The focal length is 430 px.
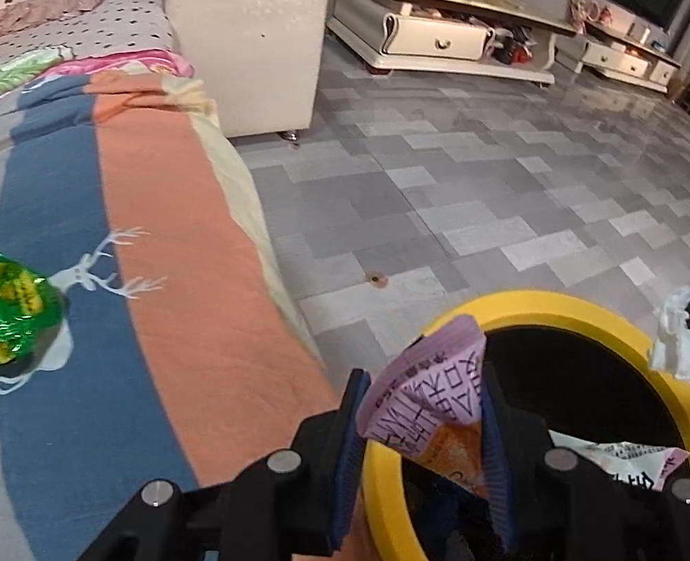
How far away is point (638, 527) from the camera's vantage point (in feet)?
0.18

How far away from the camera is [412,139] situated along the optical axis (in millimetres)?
1488

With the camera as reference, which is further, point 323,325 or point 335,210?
point 335,210

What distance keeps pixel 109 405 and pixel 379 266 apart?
0.86 m

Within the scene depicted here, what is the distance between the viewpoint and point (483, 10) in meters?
1.70

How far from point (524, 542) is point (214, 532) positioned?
0.06 meters

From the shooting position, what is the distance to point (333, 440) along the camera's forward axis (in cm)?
8.9

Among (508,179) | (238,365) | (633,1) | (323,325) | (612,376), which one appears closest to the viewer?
(238,365)

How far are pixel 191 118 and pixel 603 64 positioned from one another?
3626mm

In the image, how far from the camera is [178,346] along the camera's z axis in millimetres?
265

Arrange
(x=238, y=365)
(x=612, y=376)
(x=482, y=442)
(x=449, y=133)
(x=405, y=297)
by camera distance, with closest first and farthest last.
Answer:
(x=482, y=442), (x=238, y=365), (x=612, y=376), (x=405, y=297), (x=449, y=133)

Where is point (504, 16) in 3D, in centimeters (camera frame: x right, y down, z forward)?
(75.7, -135.8, 175.5)

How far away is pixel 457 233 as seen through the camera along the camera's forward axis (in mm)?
1176

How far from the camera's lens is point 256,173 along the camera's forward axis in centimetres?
122.2

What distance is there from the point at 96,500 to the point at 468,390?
0.720ft

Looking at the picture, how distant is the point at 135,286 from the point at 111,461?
13.0 cm

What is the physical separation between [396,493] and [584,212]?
1.50m

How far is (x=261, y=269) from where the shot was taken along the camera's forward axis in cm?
34.2

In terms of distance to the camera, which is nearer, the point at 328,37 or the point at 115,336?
the point at 115,336

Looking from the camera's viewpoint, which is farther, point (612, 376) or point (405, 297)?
point (405, 297)

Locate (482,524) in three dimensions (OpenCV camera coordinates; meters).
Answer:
(0.135, 0.261, 0.381)

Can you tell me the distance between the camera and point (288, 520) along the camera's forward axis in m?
0.07

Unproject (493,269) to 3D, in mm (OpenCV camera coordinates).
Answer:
(400, -31, 1101)
